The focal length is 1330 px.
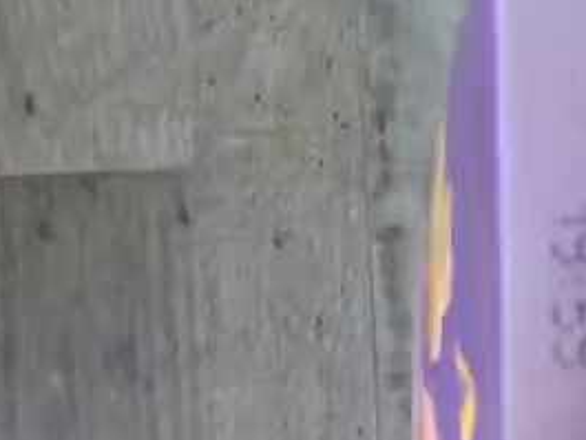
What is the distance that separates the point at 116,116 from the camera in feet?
1.463

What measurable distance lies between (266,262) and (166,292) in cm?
3.5

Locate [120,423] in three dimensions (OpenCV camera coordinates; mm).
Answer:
(-57, 68, 445)

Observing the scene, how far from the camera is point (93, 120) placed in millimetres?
446

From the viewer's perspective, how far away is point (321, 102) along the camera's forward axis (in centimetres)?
44.6

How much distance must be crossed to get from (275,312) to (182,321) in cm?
3.1

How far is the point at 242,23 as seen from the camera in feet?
1.464

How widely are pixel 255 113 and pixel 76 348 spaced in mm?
98

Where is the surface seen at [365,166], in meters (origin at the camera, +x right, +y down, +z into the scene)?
(0.024, -0.018, 0.446)

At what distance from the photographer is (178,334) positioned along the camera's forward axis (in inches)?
17.54

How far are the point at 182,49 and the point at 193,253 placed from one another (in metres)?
0.068

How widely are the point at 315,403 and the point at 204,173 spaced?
0.085m

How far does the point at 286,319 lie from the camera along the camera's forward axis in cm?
44.6

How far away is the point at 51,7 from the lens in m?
0.447

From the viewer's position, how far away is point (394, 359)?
0.446 meters

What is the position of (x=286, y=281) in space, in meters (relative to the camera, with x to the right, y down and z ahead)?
(-0.002, 0.021, 0.446)

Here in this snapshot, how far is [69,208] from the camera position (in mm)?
446

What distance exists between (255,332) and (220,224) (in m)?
0.038
